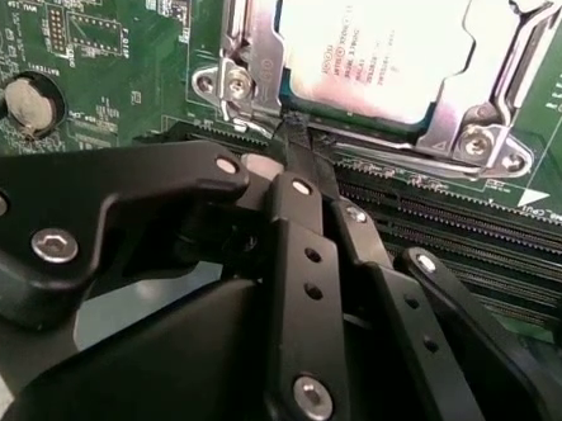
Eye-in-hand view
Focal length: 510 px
(1) How far off is point (317,411) from whoever took this picture? [m] Round it. Just the number.
Solution: 0.06
(2) How far off is point (313,61) from whoever took this picture? [m] Round it. Just the number.
Solution: 0.14
(3) How far off is point (47,303) from whoever took this picture? [m] Round it. Just the number.
Solution: 0.07
(4) How far off is point (462,66) from whoever took this picture? [m] Round it. Just the number.
Solution: 0.13
